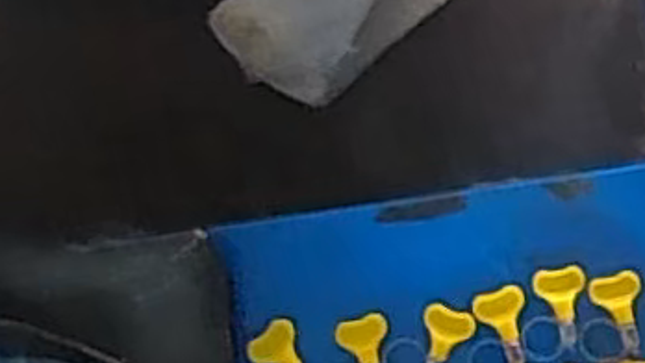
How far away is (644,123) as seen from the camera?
0.92 m

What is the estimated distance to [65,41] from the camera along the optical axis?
1.00 m

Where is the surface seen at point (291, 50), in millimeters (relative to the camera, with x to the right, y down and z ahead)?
(-23, -100, 910)

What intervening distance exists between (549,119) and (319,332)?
431 millimetres

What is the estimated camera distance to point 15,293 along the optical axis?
56.4cm

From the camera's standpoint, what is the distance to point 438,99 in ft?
3.20

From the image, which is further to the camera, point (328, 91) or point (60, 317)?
point (328, 91)

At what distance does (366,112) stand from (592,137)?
0.19m

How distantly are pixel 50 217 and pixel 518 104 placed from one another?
38.4cm

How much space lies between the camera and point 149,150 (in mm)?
981

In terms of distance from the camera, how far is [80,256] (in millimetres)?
574

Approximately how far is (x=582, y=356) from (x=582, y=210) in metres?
0.07

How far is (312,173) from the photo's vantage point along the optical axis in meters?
0.97

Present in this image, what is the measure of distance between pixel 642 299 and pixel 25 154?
580 mm

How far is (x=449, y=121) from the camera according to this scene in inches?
38.18

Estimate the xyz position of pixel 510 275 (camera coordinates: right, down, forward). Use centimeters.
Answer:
(9.1, 4.6, 57.0)

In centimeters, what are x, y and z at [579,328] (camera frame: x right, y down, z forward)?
(12.2, 7.1, 55.8)

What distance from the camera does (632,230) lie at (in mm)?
566

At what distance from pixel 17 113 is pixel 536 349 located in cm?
57.0

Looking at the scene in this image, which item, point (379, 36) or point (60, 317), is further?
point (379, 36)
